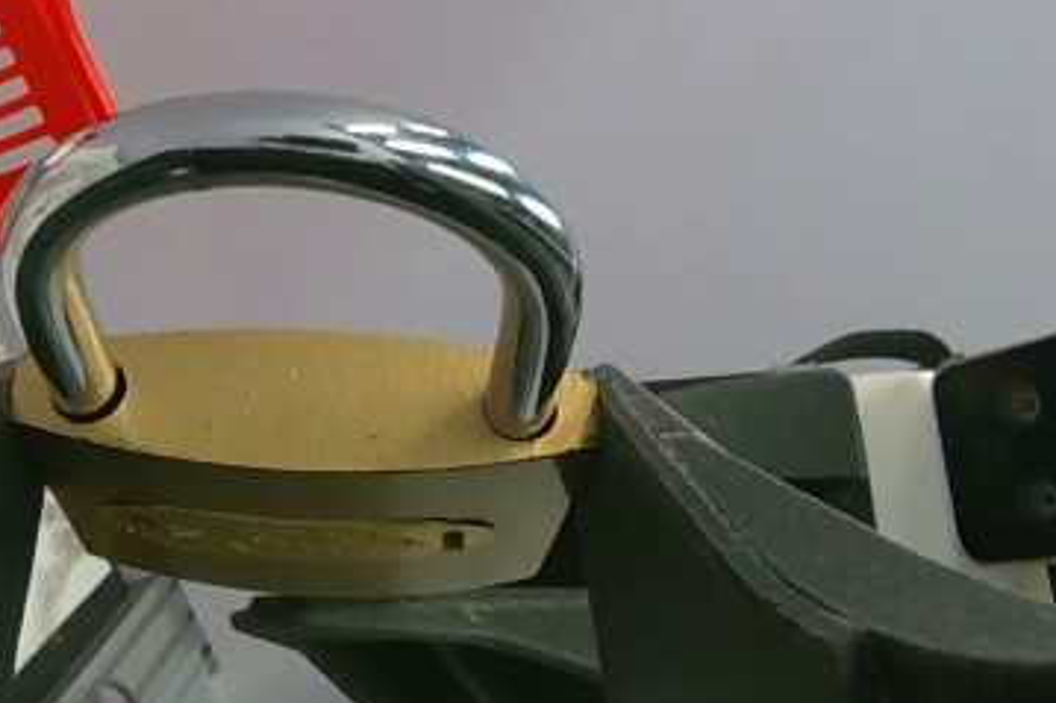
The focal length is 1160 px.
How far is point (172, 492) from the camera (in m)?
0.129
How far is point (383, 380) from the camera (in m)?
0.131
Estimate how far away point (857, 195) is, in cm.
74.4
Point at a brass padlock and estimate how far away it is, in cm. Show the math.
Pixel: (245, 460)
Endpoints: (32, 357), (575, 331)
Size in pixels = √((575 − 32)² + (357 − 331)²) = 544 px
True size ≈ 5.5 cm
Depth = focal length × true size / size in pixels = 1160 × 5.5 / 544 = 11.7 cm
